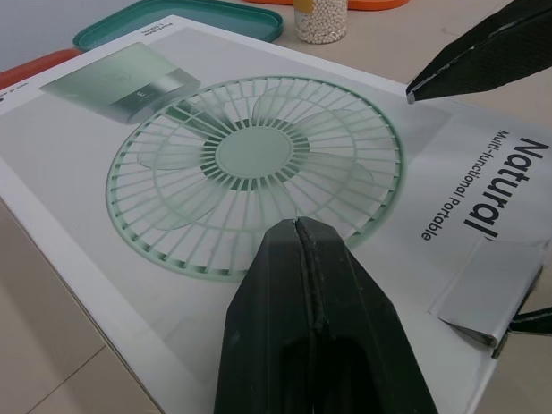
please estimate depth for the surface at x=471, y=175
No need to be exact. 12 cm.
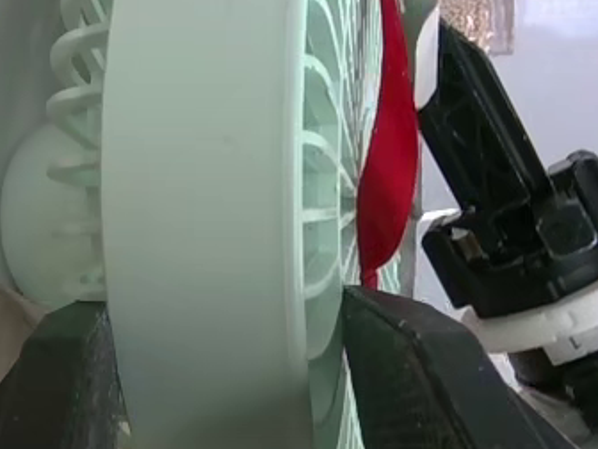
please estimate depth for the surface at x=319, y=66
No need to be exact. 9 cm.
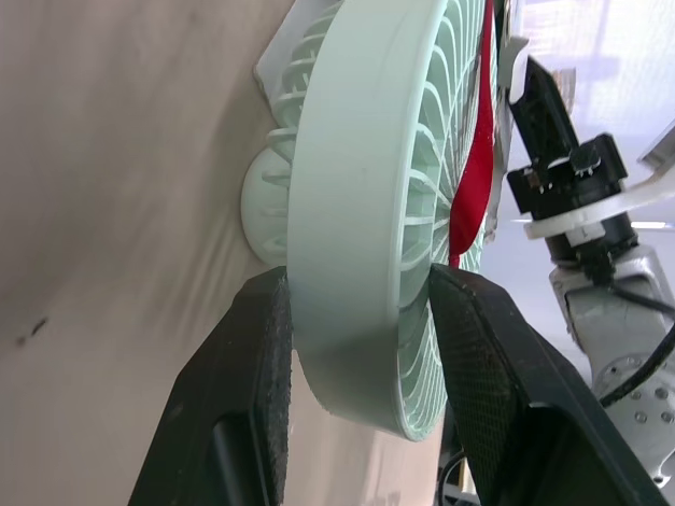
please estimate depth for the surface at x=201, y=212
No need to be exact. 16 cm.
